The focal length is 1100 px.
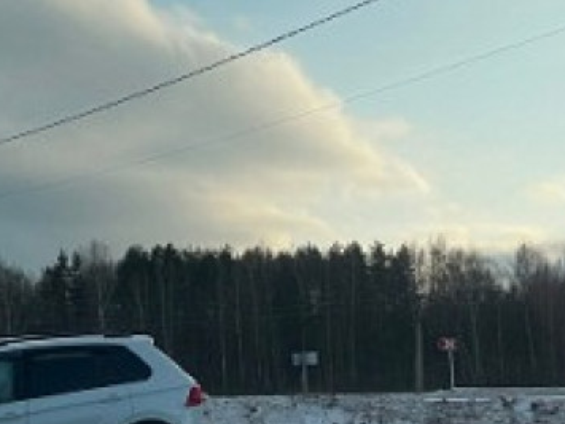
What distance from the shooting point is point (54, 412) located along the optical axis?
1104cm

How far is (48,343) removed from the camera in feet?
37.5

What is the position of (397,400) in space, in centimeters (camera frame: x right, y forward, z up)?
(331, 3159, -546)

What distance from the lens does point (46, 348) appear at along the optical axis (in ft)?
37.3

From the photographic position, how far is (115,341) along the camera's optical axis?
11.9 meters

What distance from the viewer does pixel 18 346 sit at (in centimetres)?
1129

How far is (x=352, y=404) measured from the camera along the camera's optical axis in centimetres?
2900

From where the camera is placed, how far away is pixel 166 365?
1200 centimetres

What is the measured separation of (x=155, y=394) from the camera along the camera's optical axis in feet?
38.3

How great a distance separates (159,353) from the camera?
11989 millimetres
